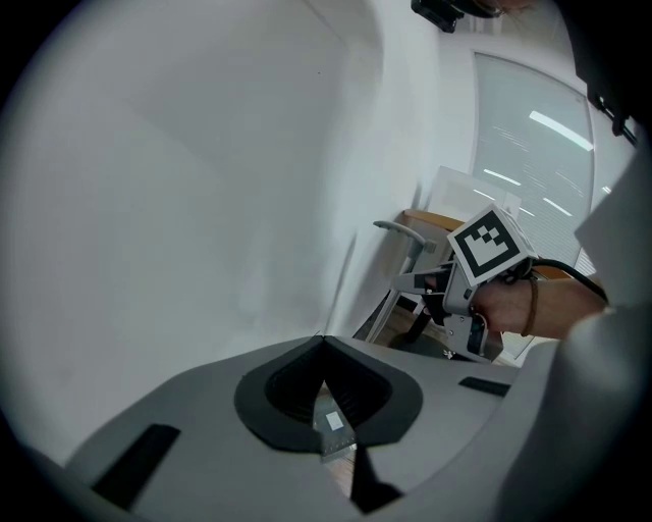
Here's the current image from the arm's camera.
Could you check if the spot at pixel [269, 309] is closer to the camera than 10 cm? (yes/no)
No.
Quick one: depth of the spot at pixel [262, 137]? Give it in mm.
117 mm.
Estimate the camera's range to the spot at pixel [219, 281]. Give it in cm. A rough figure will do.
14 cm.
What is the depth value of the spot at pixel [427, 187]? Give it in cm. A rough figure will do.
89 cm.
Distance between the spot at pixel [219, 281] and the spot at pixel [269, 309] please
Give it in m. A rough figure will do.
0.09 m.
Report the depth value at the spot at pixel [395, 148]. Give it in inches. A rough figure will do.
13 in.
